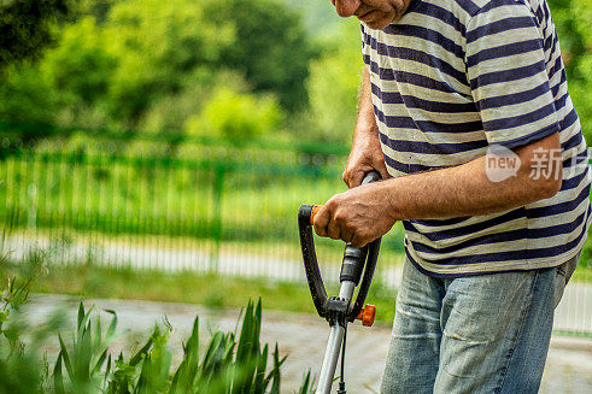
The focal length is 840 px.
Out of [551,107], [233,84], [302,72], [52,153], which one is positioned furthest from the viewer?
[302,72]

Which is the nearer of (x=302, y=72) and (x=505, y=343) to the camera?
(x=505, y=343)

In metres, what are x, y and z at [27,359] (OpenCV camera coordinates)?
(-0.43, 0.26, 1.32)

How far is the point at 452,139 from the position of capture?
2.05 meters

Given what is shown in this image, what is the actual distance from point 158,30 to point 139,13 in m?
2.87

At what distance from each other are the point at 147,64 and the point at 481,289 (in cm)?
4120

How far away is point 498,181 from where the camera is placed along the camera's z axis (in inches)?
73.5

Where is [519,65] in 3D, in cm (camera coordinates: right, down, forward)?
(48, -28, 182)

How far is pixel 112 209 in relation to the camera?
1205cm

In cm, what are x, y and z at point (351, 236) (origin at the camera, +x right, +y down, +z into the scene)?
(13, 10, 203)

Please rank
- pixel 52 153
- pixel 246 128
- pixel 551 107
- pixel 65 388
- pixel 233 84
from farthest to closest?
pixel 233 84
pixel 246 128
pixel 52 153
pixel 65 388
pixel 551 107

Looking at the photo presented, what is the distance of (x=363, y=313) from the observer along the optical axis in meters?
2.37

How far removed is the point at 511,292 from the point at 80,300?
4.58 ft

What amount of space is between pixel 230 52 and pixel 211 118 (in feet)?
65.8

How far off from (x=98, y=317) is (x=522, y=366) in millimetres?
1511

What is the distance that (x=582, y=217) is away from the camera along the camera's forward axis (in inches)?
85.7

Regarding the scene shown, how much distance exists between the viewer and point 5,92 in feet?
74.9

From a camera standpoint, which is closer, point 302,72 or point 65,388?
point 65,388

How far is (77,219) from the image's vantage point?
11.9 meters

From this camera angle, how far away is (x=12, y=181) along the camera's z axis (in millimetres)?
11354

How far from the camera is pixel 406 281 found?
7.89ft

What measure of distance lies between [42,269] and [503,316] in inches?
48.3

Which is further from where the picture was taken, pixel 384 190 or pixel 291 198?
pixel 291 198
